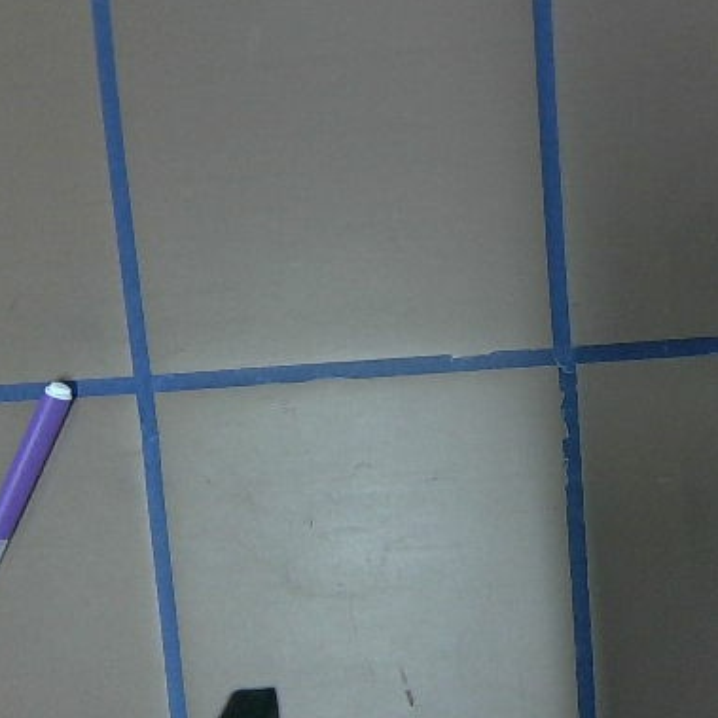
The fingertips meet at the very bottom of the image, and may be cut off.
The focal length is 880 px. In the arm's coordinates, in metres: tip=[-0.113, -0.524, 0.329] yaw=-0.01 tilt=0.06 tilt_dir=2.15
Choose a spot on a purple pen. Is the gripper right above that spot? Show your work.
Purple pen: pixel (36, 446)
Spot straight below the gripper: (520, 452)
Gap right in the picture ~ -0.272 m
Gap up in the picture ~ 0.010 m
Picture right, in the arm's axes = (cos(yaw), sin(yaw)) = (cos(-0.01), sin(-0.01)) = (1.000, -0.010)
Picture up, in the arm's axes = (-sin(yaw), cos(yaw)) = (0.010, 1.000)
Move = gap right * picture right + gap up * picture up = -0.272 * (1.000, -0.010) + 0.010 * (0.010, 1.000) = (-0.272, 0.013) m
Target = tip + move = (-0.113, -0.524) + (-0.272, 0.013) = (-0.385, -0.511) m
Length of the move = sqrt((-0.272)**2 + 0.013**2) = 0.272 m
Lined up (within 0.02 m)? 0.272 >= 0.02, so no
